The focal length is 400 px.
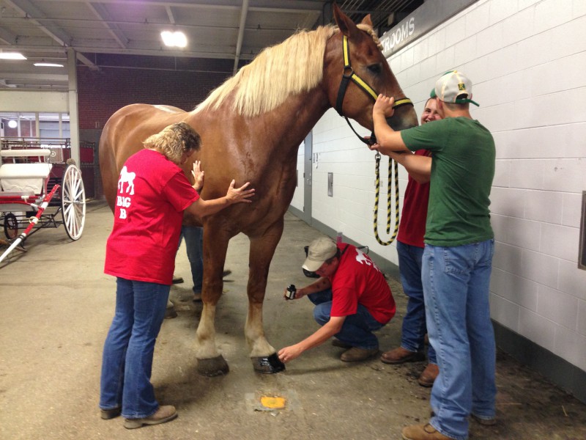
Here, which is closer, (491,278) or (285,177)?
(285,177)

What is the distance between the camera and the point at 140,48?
1100 cm

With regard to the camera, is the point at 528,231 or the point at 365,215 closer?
the point at 528,231

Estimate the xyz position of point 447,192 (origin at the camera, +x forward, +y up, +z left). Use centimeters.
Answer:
(160, 11, -61)

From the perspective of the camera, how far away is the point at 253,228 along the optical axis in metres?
2.34

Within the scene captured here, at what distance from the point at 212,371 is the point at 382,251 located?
279 cm

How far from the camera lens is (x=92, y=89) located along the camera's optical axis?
13586mm

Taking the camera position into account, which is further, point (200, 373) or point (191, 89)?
point (191, 89)

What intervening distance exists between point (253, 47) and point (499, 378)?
34.6 ft

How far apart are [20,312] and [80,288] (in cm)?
69

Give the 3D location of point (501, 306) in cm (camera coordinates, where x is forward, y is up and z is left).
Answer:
(265, -56, -137)

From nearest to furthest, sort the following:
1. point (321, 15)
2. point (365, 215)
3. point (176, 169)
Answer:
point (176, 169)
point (365, 215)
point (321, 15)

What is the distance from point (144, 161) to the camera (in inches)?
69.2

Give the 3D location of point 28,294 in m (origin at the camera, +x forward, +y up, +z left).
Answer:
(3.74, -0.69, 2.45)

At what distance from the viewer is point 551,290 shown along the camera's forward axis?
7.30 feet

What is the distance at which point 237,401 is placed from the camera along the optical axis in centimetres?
203

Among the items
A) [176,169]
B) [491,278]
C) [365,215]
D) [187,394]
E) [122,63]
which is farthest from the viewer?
[122,63]

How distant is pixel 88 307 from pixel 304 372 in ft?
6.89

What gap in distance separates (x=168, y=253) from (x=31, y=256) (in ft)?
15.1

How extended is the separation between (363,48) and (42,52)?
43.6 ft

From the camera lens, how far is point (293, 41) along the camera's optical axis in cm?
215

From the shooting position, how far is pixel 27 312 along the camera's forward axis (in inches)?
130

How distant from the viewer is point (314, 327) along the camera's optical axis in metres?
3.06
